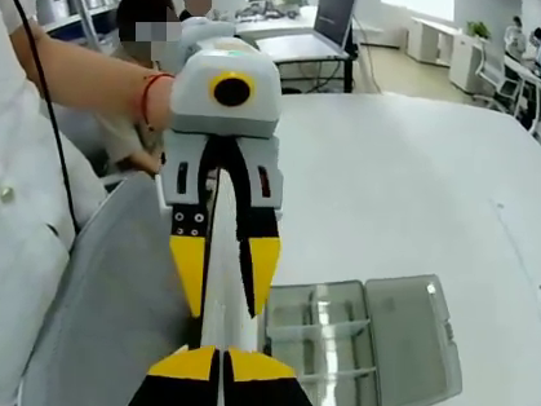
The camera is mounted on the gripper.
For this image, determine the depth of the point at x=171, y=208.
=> 6.5 in
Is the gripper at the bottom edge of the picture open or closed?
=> Closed, or very nearly so.
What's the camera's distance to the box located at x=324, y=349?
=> 11.1 in
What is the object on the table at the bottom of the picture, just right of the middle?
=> It is a see-through plastic box with compartments and an open lid.
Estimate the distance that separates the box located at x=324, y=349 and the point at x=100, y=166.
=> 38.8 in
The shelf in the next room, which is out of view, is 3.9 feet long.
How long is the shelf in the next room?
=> The shelf in the next room is 3.9 feet long.
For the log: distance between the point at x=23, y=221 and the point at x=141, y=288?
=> 6.5 in
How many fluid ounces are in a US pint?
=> There are 16 US fluid ounces in a US pint.
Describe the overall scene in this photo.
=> A white table fills much of the view in a bright indoor room that looks like an office or lab. Someone's arm reaches in from the left, near a grey and white device with black and yellow jaws. Desks, chairs and other people can be seen in the background.
